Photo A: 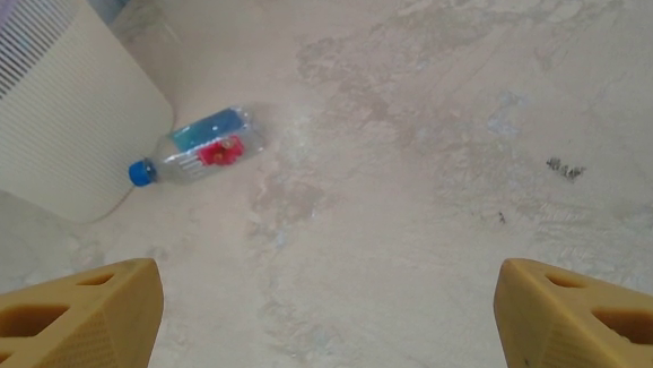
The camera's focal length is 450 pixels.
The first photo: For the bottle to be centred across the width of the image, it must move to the right.
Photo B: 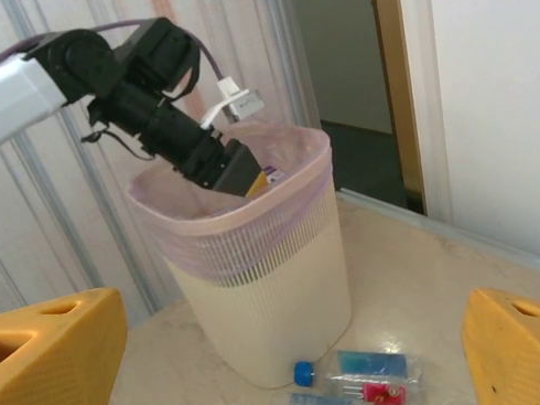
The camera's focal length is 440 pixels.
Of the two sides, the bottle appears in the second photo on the right.
